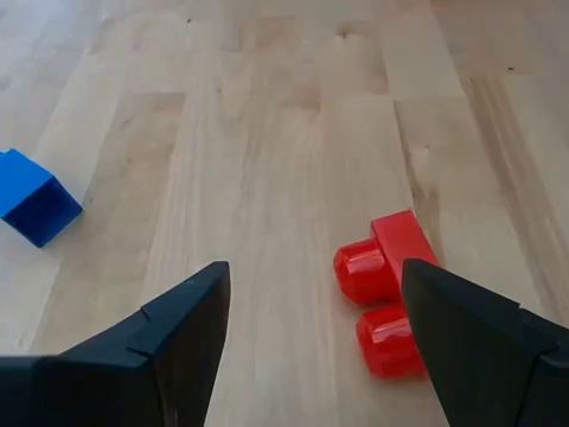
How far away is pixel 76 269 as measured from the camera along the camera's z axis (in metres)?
0.20

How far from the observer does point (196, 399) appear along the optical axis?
0.08 metres

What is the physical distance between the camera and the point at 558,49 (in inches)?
10.83

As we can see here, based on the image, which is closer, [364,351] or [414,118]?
[364,351]

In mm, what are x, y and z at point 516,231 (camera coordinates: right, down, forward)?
(117, 9, 195)

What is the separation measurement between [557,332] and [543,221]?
0.16 m

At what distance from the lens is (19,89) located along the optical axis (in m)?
0.29

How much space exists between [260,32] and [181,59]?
67mm

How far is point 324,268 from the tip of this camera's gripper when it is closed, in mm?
82

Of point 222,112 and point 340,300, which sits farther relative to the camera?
point 222,112

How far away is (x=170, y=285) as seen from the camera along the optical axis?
0.19m

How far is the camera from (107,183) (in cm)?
22.9

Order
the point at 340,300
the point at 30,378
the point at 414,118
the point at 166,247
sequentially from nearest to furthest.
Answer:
the point at 30,378
the point at 340,300
the point at 166,247
the point at 414,118

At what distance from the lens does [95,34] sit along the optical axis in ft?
1.06

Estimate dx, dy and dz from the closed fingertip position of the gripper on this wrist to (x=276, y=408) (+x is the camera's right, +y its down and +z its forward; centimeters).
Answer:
(-1.2, 6.0, 4.6)

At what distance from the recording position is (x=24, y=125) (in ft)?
0.86

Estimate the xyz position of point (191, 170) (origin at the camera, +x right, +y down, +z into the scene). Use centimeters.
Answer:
(-5.6, -2.6, 23.1)

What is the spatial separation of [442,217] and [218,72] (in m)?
0.19

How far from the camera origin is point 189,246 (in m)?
0.20

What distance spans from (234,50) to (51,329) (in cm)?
22.7

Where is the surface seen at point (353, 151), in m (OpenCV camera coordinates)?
(0.041, -0.037, 0.232)

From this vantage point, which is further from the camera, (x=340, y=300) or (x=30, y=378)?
(x=340, y=300)

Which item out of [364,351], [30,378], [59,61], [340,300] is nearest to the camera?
[30,378]

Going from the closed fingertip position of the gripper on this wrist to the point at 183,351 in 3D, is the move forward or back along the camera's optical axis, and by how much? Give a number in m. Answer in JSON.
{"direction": "back", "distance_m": 0.038}

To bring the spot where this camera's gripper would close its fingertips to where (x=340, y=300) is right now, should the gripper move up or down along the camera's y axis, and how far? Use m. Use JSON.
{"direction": "down", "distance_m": 0.021}

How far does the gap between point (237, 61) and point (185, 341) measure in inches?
10.15

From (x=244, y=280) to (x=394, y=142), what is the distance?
0.403 ft
